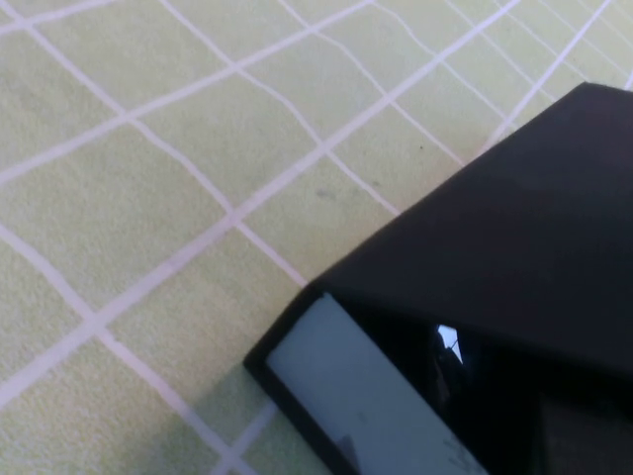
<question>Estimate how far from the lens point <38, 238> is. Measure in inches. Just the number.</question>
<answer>5.1</answer>
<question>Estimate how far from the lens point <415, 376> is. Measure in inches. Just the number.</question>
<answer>4.2</answer>
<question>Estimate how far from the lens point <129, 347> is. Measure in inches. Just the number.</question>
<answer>5.0</answer>
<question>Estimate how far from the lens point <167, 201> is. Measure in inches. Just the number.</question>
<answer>5.9</answer>
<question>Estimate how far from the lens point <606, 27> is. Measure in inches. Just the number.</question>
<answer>14.7</answer>
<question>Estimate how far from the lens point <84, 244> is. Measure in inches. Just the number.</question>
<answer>5.3</answer>
